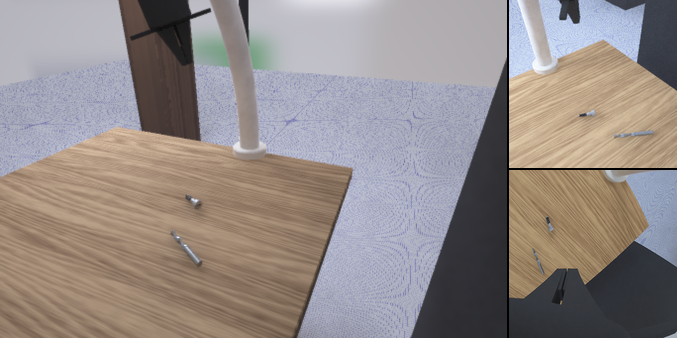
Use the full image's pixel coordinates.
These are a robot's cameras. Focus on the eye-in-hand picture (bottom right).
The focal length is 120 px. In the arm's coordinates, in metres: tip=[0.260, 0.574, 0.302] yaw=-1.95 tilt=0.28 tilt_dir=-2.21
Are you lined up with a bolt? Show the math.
Bolt: pixel (549, 224)
Spot straight below the gripper: (554, 221)
Gap right in the picture ~ -0.015 m
Gap up in the picture ~ -0.006 m
Picture right, in the arm's axes = (cos(yaw), sin(yaw)) = (cos(-1.95), sin(-1.95)) = (-0.370, -0.929)
Picture up, in the arm's axes = (-sin(yaw), cos(yaw)) = (0.929, -0.370)
Move = gap right * picture right + gap up * picture up = -0.015 * (-0.370, -0.929) + (-0.006) * (0.929, -0.370) = (0.000, 0.016) m
New position = tip + move = (0.260, 0.574) + (0.000, 0.016) = (0.260, 0.590) m
Length of the move = sqrt(0.000**2 + 0.016**2) = 0.016 m
Lined up (within 0.02 m)? 0.016 < 0.02, so yes
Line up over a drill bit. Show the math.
Drill bit: pixel (538, 262)
Spot straight below the gripper: (554, 221)
Gap right in the picture ~ -0.070 m
Gap up in the picture ~ -0.125 m
Picture right, in the arm's axes = (cos(yaw), sin(yaw)) = (cos(-1.95), sin(-1.95)) = (-0.370, -0.929)
Picture up, in the arm's axes = (-sin(yaw), cos(yaw)) = (0.929, -0.370)
Move = gap right * picture right + gap up * picture up = -0.070 * (-0.370, -0.929) + (-0.125) * (0.929, -0.370) = (-0.090, 0.111) m
New position = tip + move = (0.260, 0.574) + (-0.090, 0.111) = (0.170, 0.685) m
Length of the move = sqrt((-0.090)**2 + 0.111**2) = 0.143 m
Already lined up (within 0.02 m)? 0.143 >= 0.02, so no
